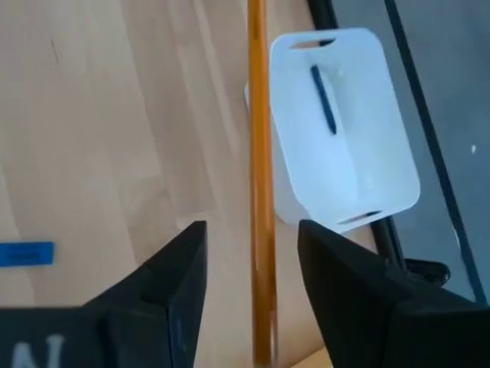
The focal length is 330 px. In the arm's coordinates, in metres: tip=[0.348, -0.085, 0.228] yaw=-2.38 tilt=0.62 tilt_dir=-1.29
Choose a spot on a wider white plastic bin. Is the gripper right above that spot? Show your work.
Wider white plastic bin: at (345, 173)
Going straight down, the gripper lands at: (155, 241)
Error right in the image ≈ 0.231 m
Error up in the image ≈ 0.086 m
Image right, in the arm's axes = (cos(yaw), sin(yaw)) = (cos(-2.38), sin(-2.38)) = (-0.724, -0.690)
Image up, in the arm's axes = (-sin(yaw), cos(yaw)) = (0.690, -0.724)
Move = error right × image right + error up × image up = 0.231 × (-0.724, -0.690) + 0.086 × (0.690, -0.724) = (-0.108, -0.222) m
Target = tip + move = (0.348, -0.085) + (-0.108, -0.222) = (0.240, -0.307) m
Length of the move = √((-0.108)² + (-0.222)²) = 0.247 m
Lined up (within 0.02 m)? 0.247 ≥ 0.02, so no
